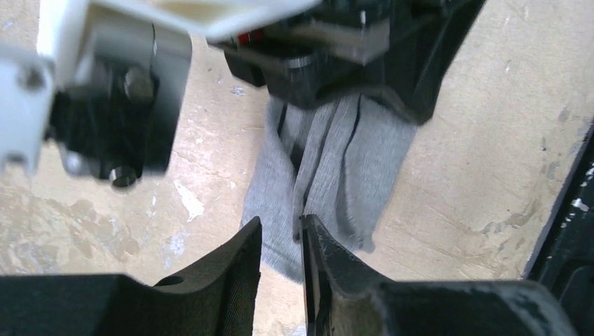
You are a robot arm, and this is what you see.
Input: Tell me the along-axis distance from the gripper's tips to the cloth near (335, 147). Report lengths in centimeters. Reply in plain English.
Output: 4.6cm forward.
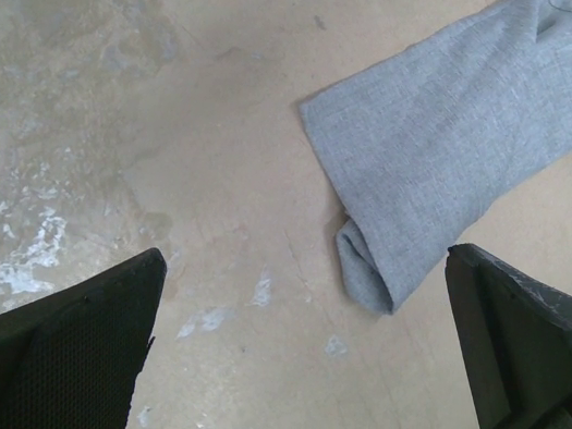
Input: Tell me the along-axis distance from the gripper's tips to the grey napkin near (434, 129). Report lengths in centimeters. Reply in plain English.
Output: 17.5cm forward.
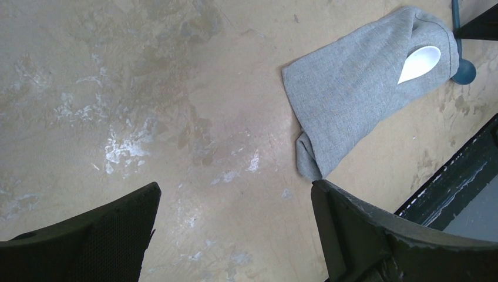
Input: Tell me the along-axis distance from the gripper's tips to the grey napkin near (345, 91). Report lengths in centimeters. Reply in plain English.
Output: 19.8cm forward.
